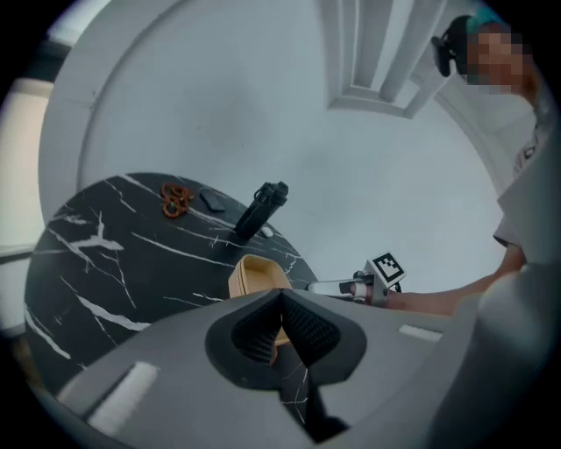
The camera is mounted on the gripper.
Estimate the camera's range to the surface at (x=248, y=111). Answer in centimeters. 42.1 centimeters
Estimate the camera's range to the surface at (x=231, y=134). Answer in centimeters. 45.3 centimeters
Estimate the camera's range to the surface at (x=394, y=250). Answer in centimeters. 73.2 centimeters
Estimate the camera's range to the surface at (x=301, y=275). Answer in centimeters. 50.3 centimeters
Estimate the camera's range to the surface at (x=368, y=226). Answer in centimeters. 78.2 centimeters
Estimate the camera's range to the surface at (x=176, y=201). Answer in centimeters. 29.4 centimeters
